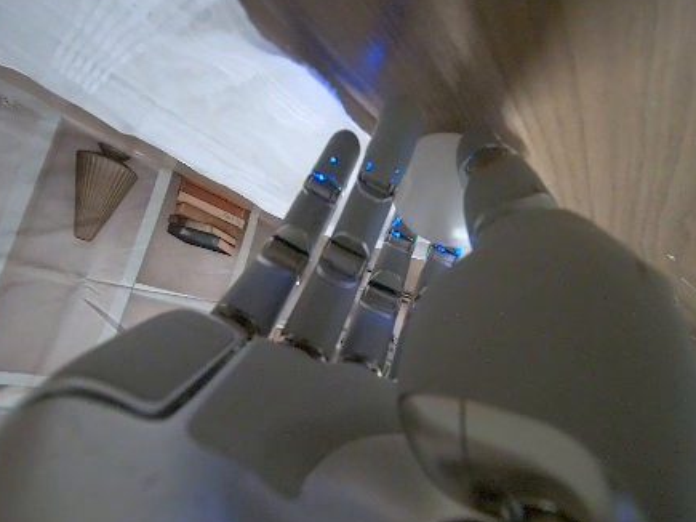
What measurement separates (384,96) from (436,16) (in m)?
0.047

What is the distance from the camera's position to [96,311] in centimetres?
55.9

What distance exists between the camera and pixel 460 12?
0.325 ft

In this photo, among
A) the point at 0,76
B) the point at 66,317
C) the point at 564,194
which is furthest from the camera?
the point at 66,317

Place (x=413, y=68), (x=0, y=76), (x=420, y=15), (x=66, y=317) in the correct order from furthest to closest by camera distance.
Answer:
(x=66, y=317), (x=0, y=76), (x=413, y=68), (x=420, y=15)

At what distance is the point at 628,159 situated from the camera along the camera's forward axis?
12.2 centimetres

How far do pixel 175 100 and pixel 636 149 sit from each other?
27.7cm

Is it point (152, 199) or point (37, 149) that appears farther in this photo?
point (152, 199)

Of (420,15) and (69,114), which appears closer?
(420,15)

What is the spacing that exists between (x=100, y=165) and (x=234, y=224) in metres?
0.217

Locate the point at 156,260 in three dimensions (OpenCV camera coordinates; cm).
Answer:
(-31.8, 0.0, 60.2)

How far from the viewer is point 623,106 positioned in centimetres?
10.3

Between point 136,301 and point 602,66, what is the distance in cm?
65.7

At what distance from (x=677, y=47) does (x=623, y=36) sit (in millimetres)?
12

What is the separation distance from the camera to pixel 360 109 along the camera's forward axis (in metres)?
0.168

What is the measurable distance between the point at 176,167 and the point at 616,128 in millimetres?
597

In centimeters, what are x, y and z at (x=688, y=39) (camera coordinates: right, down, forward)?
(7.7, -4.6, 7.9)

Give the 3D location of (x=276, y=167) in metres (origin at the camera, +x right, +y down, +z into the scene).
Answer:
(-0.062, -0.075, 0.314)

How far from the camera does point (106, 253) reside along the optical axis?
0.557 metres

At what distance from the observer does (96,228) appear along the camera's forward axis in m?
0.545

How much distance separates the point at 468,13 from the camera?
0.098m

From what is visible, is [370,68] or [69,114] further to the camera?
[69,114]

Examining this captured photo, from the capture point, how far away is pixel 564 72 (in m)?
0.101
